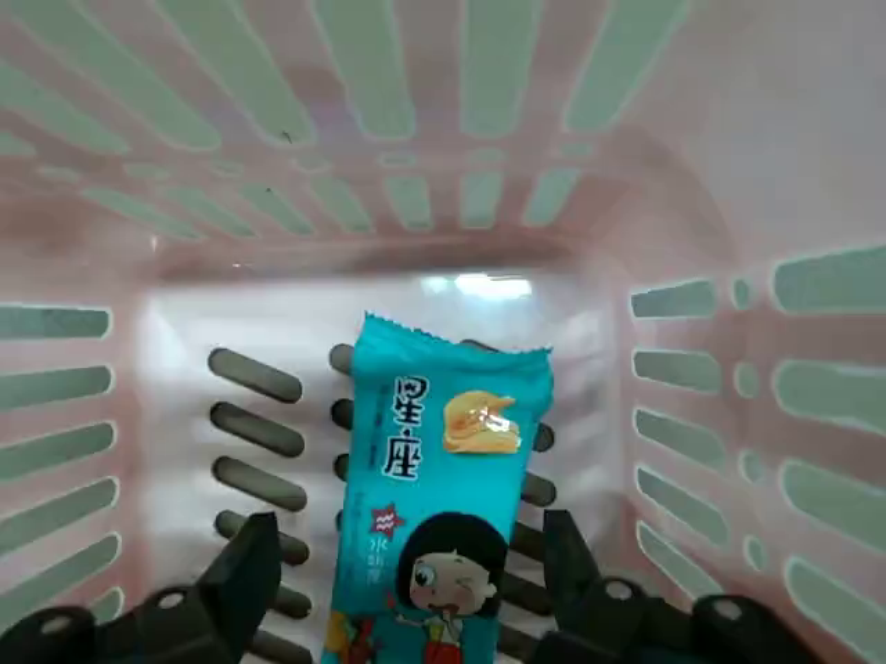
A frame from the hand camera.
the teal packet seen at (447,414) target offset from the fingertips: Right 1 cm, up 3 cm, back 1 cm
